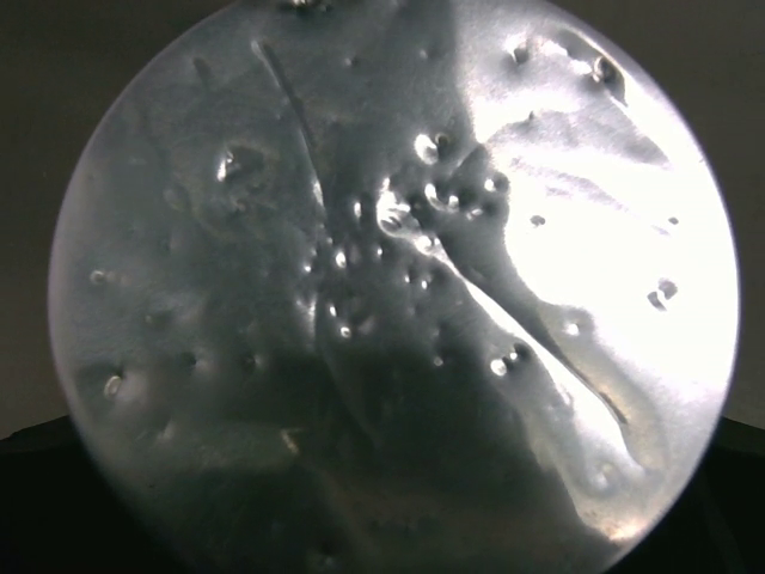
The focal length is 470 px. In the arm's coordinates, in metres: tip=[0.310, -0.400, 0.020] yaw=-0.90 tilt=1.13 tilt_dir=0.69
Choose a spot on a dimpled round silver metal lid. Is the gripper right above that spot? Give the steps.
Dimpled round silver metal lid: at (395, 295)
Going straight down, the gripper lands at: (391, 347)
Gap right in the picture ≈ 0.004 m
Gap up in the picture ≈ -0.007 m (measured in the arm's xy plane; from this camera angle, the point appears above the landing spot)
Picture right, in the arm's axes = (cos(yaw), sin(yaw)) = (cos(-0.90), sin(-0.90)) = (0.622, -0.783)
Picture up, in the arm's axes = (-sin(yaw), cos(yaw)) = (0.783, 0.622)
Move = gap right × picture right + gap up × picture up = 0.004 × (0.622, -0.783) + (-0.007) × (0.783, 0.622) = (-0.003, -0.007) m
Target = tip + move = (0.310, -0.400) + (-0.003, -0.007) = (0.307, -0.407) m
Distance to move = √((-0.003)² + (-0.007)²) = 0.008 m
Lined up (within 0.02 m)? 0.008 < 0.02, so yes
